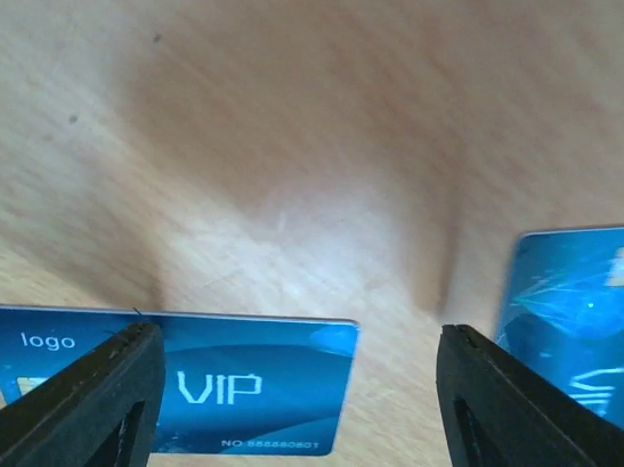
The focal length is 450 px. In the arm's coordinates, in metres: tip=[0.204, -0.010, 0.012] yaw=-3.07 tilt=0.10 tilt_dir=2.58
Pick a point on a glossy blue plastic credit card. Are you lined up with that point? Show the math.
Glossy blue plastic credit card: at (257, 384)
Where the gripper would land: (298, 324)
Offset right in the picture ≈ -0.009 m
Offset up in the picture ≈ -0.020 m
Picture right, in the arm's axes = (cos(yaw), sin(yaw)) = (cos(-3.07), sin(-3.07)) = (-0.997, -0.072)
Picture up, in the arm's axes = (-sin(yaw), cos(yaw)) = (0.072, -0.997)
Move = offset right · picture right + offset up · picture up = -0.009 · (-0.997, -0.072) + (-0.020) · (0.072, -0.997) = (0.008, 0.021) m
Goal = tip + move = (0.204, -0.010) + (0.008, 0.021) = (0.212, 0.011) m
Distance to move = √(0.008² + 0.021²) = 0.022 m
Lined up (within 0.02 m)? 0.022 ≥ 0.02, so no
